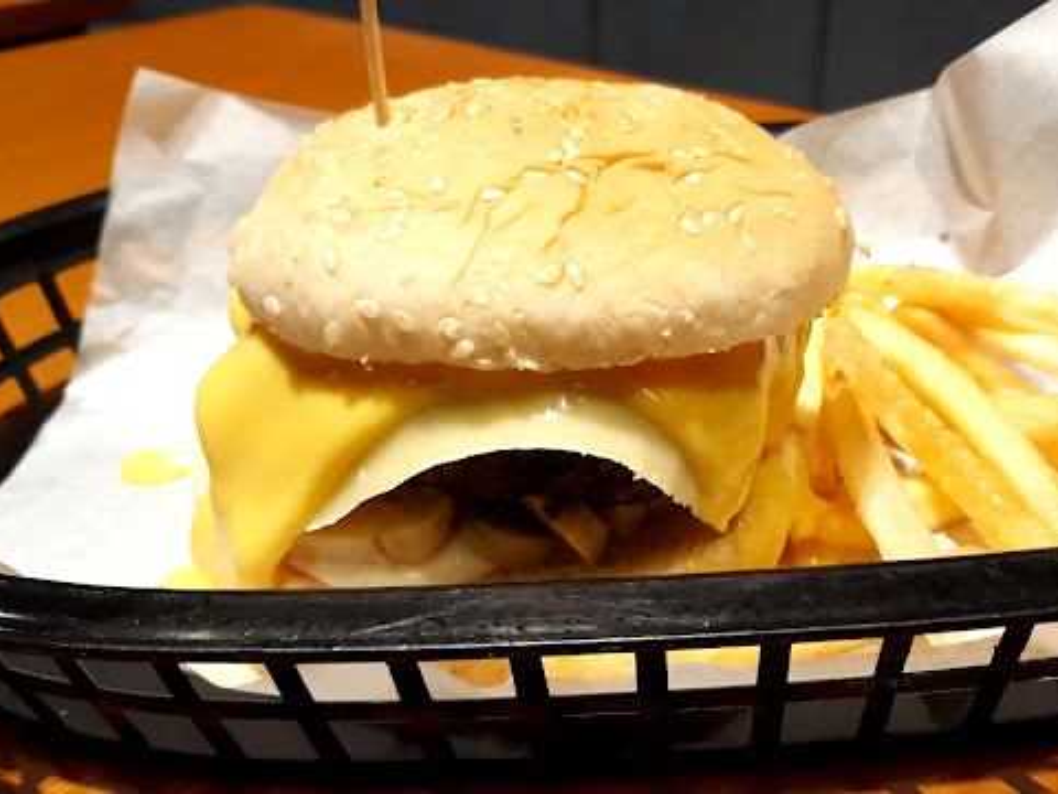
Question: Does a 220 mm opening suffice to grasp the burger at (514,345) across its width?
Answer: Yes.

Question: Work out how far the sliced mushroom at (508,541) is from the camera's viewpoint. Tell me briefly.
Answer: Depth: 251 mm.

Question: I'd like to know which is nearer the camera: the burger at (514,345) or the french fry at (1056,318). Tell me briefly.
Answer: It looks like the burger is nearer.

